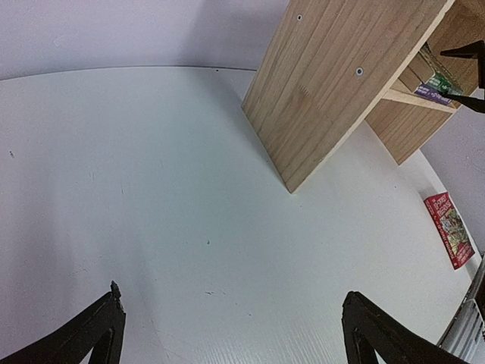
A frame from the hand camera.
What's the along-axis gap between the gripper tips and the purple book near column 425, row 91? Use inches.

9.7 inches.

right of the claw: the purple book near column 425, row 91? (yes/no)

Yes.

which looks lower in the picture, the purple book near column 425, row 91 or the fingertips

The fingertips.

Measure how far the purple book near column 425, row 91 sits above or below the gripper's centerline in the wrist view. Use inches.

Up by 3.0 inches.

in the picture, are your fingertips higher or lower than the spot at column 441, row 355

Higher.

